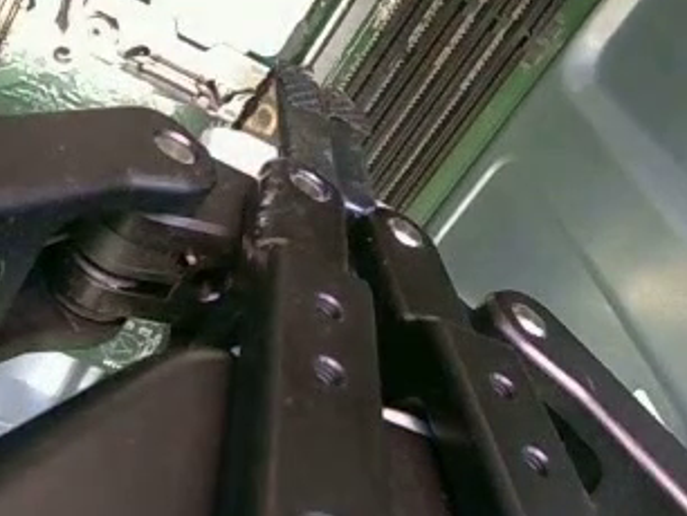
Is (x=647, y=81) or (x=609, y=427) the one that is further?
(x=647, y=81)

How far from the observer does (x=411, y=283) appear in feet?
0.383

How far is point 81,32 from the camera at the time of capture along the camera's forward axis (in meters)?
0.224

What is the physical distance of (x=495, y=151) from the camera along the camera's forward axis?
26.0 centimetres

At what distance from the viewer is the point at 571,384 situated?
11.4cm

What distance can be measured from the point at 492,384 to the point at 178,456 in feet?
0.120

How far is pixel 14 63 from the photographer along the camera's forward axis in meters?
0.230

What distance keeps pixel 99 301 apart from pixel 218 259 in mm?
16

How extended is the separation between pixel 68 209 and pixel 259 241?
23mm

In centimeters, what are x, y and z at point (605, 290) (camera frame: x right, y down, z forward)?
(5.6, 0.7, 20.1)

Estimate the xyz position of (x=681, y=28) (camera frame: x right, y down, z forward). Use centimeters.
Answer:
(8.0, -5.5, 21.9)

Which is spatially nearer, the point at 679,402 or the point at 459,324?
the point at 459,324

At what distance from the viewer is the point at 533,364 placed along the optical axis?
0.377 ft

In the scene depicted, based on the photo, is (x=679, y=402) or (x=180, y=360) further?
(x=679, y=402)

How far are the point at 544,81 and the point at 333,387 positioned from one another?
0.189 meters

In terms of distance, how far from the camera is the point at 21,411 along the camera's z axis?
1.042 ft

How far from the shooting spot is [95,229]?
0.102m

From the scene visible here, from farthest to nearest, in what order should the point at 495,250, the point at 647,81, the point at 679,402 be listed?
1. the point at 495,250
2. the point at 647,81
3. the point at 679,402

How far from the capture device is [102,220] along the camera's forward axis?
0.101m

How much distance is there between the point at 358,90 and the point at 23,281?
0.164 m

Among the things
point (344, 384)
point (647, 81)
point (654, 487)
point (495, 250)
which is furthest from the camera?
point (495, 250)

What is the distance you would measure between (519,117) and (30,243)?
0.620 ft

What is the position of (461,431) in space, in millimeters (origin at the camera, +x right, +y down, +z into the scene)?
(11, 17, 91)
